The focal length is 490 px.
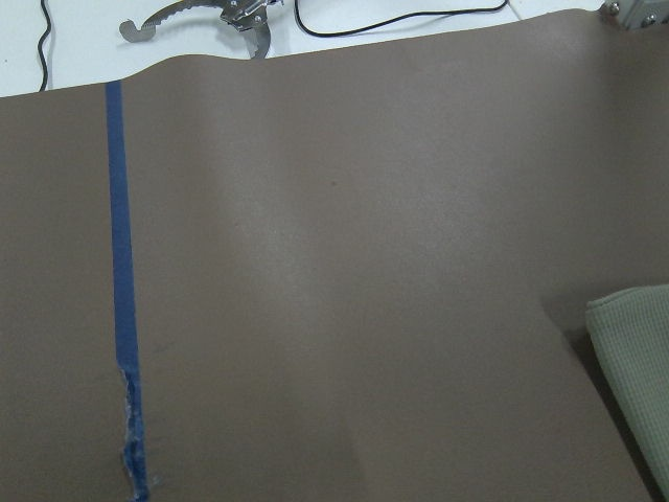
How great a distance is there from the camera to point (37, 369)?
229 millimetres

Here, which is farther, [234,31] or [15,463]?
[234,31]

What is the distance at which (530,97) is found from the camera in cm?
32.8

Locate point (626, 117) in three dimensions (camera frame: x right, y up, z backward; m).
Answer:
(0.193, 0.090, -0.320)

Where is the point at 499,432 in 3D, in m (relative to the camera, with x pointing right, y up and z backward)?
(0.074, -0.081, -0.219)

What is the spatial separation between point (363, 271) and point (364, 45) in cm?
18.4

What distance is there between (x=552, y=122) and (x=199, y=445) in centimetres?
28.2

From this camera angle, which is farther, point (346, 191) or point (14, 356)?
point (346, 191)

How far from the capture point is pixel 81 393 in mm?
224

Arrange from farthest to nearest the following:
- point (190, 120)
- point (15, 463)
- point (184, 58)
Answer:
point (184, 58) → point (190, 120) → point (15, 463)

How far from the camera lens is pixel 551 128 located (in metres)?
0.314

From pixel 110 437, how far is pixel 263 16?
16.98 inches

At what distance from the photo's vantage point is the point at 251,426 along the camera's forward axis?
0.218m

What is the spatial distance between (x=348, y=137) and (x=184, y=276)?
132 millimetres

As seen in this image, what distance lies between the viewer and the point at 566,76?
339 millimetres

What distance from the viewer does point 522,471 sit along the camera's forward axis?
0.211 m

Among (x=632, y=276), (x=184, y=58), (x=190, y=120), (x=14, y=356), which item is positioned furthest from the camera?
(x=184, y=58)

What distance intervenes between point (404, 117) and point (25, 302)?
0.791ft

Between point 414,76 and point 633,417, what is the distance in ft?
0.793

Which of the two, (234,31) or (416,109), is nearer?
(416,109)

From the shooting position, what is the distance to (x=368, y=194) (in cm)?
28.4

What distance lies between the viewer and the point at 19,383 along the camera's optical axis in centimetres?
22.5

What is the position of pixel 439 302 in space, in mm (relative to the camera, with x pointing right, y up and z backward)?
(54, -25, -251)
